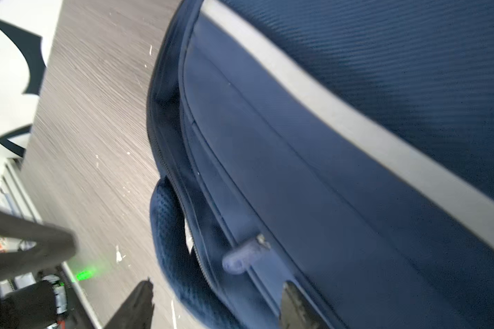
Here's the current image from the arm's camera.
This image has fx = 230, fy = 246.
Q: Compared with the jaws, is the bag at (x=355, y=119) on the left or the right?
A: right
Q: What distance along the pointing axis separates the jaws from the bag at (x=355, y=119)? (Unit: millimeters) Digits only.
A: 24
